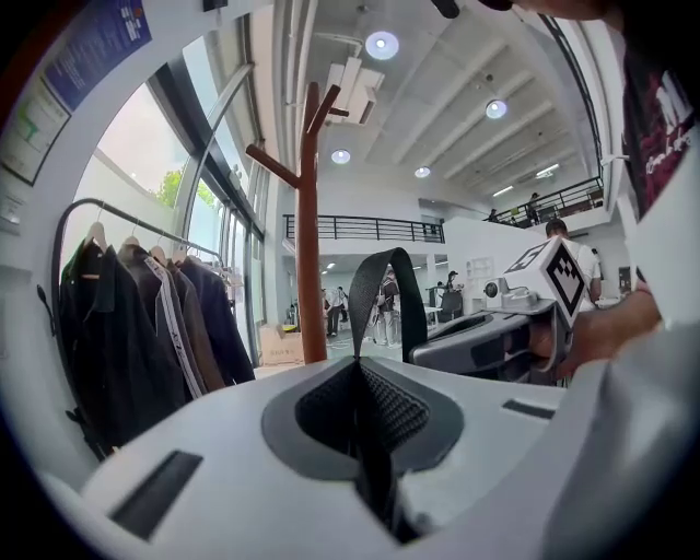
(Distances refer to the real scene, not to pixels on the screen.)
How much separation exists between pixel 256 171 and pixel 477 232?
21.586 feet

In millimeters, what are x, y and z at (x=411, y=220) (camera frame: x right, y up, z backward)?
(2141, 2069, -5584)

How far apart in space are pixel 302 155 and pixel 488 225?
6.457 m

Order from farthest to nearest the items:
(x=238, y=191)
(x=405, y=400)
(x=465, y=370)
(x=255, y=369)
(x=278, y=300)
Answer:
(x=278, y=300)
(x=255, y=369)
(x=238, y=191)
(x=465, y=370)
(x=405, y=400)

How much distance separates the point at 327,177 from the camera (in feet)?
15.678

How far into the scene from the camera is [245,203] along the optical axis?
213.9 cm

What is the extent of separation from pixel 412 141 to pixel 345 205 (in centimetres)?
295.2

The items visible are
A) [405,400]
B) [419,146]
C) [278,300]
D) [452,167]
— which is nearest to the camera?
[405,400]

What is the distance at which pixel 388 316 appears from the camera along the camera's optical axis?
3.281 meters

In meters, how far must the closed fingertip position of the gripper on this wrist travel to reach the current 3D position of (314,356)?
0.118

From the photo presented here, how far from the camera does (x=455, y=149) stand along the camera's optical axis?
4.249 meters

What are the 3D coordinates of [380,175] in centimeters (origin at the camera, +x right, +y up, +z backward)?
(97.9, 362.1, -525.6)

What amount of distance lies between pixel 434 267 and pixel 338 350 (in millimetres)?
4646

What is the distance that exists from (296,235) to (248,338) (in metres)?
2.849

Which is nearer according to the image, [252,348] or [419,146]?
[252,348]

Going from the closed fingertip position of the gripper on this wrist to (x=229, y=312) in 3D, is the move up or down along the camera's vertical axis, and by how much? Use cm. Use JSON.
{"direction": "down", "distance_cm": 10.7}

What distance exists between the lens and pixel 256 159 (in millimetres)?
180

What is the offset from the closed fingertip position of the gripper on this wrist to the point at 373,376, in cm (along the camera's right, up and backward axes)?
(0.4, -0.1, 2.8)

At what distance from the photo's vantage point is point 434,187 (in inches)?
230.08

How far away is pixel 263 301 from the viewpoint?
11.064 ft

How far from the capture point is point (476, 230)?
481.0 cm

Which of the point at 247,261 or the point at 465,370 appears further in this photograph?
the point at 247,261

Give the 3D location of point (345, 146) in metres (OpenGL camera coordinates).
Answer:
(-0.221, 3.991, -4.213)

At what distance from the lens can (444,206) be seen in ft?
20.110

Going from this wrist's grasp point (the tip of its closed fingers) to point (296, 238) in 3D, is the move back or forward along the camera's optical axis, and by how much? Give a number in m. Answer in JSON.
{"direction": "forward", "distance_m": 0.101}

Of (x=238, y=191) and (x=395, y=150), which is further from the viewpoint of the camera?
(x=395, y=150)

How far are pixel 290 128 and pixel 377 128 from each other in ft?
7.875
